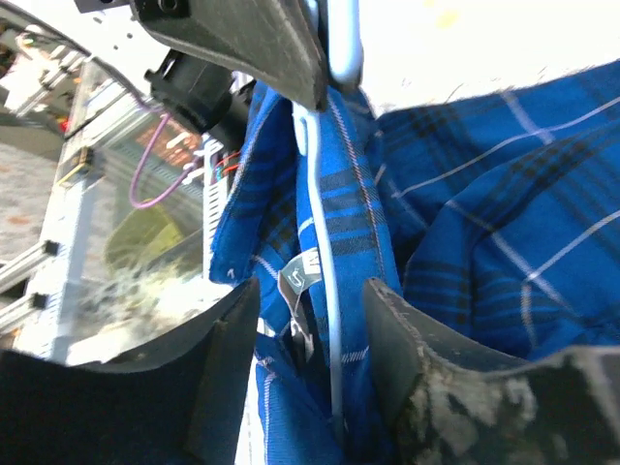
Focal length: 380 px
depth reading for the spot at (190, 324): 9.6 centimeters
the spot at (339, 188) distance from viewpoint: 15.2 centimeters
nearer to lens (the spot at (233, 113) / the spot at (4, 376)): The spot at (4, 376)
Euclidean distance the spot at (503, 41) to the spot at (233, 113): 30.2 centimeters
